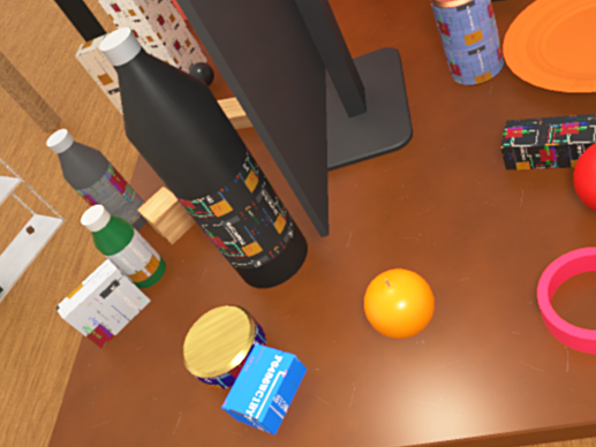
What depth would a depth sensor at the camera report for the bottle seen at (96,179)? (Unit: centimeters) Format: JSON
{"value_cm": 80.4}
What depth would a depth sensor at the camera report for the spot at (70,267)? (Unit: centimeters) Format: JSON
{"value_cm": 233.4}
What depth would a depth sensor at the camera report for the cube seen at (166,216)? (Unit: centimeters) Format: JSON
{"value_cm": 79.9}
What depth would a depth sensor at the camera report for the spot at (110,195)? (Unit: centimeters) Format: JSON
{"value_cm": 82.4}
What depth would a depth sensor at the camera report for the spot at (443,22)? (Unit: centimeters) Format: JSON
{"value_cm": 72.2}
